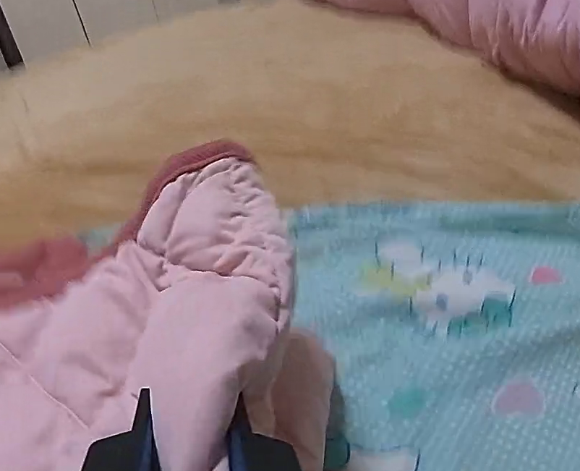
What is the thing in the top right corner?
A puffy pink piece of fabric

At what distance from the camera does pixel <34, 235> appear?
The camera is 0.401 m from pixel <34, 235>.

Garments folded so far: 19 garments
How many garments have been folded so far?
19 garments

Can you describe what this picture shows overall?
A pale pink quilted garment with darker rose trim is bunched up in front of a gripper's dark fingers. It lies over a light-blue fabric with a cartoon print, with a fuzzy tan surface behind it. Part of something puffy and pink shows at the top right.

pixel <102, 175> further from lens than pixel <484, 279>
yes

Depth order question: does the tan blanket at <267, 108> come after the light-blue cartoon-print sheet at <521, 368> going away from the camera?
yes

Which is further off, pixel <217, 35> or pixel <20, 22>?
The more distant is pixel <20, 22>.

